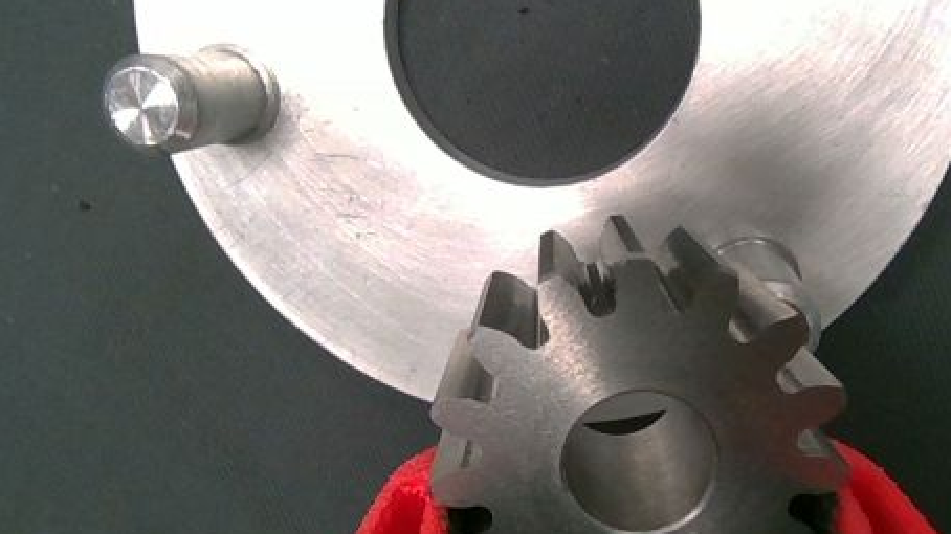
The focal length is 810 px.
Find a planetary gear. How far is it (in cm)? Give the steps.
Pixel: (646, 486)
Edge pixels: (438, 395), (843, 463)
Apparent size = √((843 − 438)² + (463 − 395)²) = 411 px
Physical size ≈ 4.0 cm
Depth = focal length × physical size / apparent size = 810 × 4.0 / 411 = 7.9 cm
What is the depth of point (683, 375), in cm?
7.6
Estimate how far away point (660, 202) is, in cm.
13.4
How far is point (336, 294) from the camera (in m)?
0.144
